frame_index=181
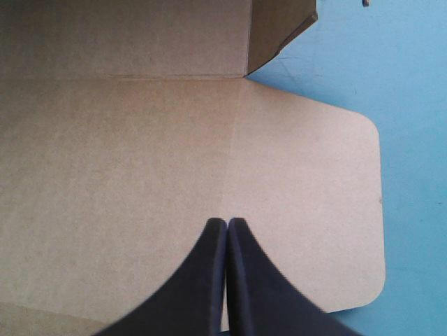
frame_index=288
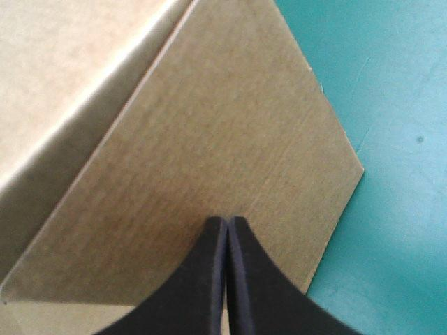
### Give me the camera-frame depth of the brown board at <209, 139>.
100 millimeters

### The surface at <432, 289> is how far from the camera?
194 millimeters

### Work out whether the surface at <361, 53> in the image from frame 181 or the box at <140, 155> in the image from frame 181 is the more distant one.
The surface at <361, 53> in the image from frame 181

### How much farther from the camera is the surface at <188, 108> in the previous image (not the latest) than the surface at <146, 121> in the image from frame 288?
206 millimeters

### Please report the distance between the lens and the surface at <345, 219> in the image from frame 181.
238 millimeters

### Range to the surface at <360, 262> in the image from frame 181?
224 millimeters

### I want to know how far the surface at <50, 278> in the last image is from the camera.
81 millimeters

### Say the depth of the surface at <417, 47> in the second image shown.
226 millimeters

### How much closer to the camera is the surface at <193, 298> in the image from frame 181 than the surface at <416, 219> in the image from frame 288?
135 millimeters

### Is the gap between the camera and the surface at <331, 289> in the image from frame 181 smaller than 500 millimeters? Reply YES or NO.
YES

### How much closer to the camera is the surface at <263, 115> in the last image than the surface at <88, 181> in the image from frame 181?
150 millimeters

